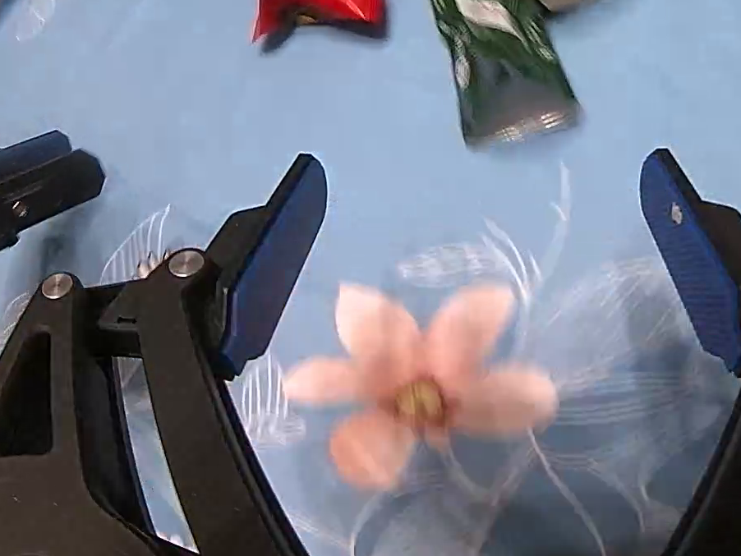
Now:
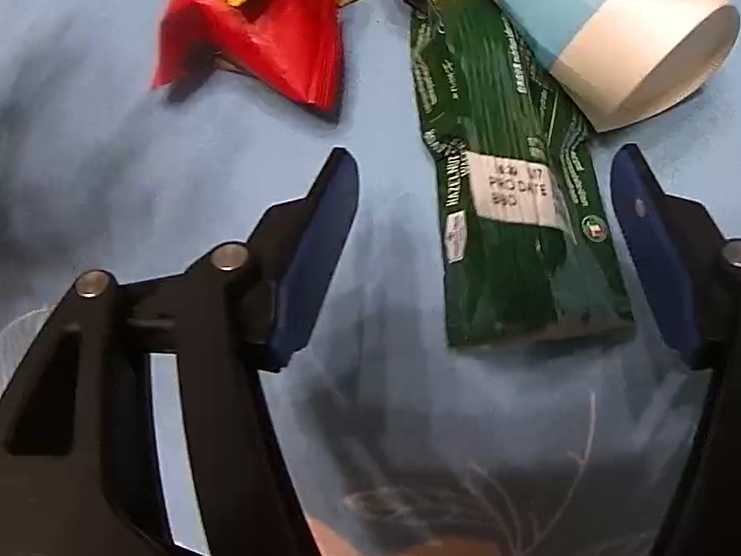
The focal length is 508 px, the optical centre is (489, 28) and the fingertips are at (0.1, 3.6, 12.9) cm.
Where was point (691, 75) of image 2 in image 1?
out of view
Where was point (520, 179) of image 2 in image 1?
[492, 24]
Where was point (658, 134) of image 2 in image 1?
[592, 12]
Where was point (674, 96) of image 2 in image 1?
out of view
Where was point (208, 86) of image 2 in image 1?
[292, 36]
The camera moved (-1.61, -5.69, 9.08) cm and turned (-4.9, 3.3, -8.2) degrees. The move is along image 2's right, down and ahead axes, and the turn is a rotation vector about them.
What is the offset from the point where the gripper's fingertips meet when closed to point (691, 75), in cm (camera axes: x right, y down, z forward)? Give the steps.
Match in image 1: out of view, so can't triangulate
Depth by eye ≈ 13.8 cm
Right of the camera ≈ 5.8 cm
Down from the camera ≈ 1.4 cm
Offset = (right, down, depth) - fingertips = (5.8, 1.4, 13.8) - (0.1, 3.6, 12.9) = (5.7, -2.2, 0.9) cm
Between the fingers? no
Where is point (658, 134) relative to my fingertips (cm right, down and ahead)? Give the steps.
Match in image 1: (592, 12)
Lens distortion: small
With the camera's turn undone = (592, 12) rotated by (4.9, -3.3, 8.2) degrees = (567, -18)
Shift in y = -18 - 134 = -152 px
Pixels from centre = -18 - 28 = -46 px
Depth = (focal length * move down - pixels from centre * move ahead) / shift = (508 * (-5.69) - (-46) * 9.08) / (-152) = (-2890.52 - (-417.68)) / (-152) = -2472.84 / (-152) = 16.3 cm
Right of the camera ≈ 5.7 cm
Down from the camera ≈ 3.6 cm
Offset = (right, down, depth) - fingertips = (5.7, 3.6, 16.3) - (0.1, 3.6, 12.9) = (5.6, 0.0, 3.4) cm
Between the fingers? no
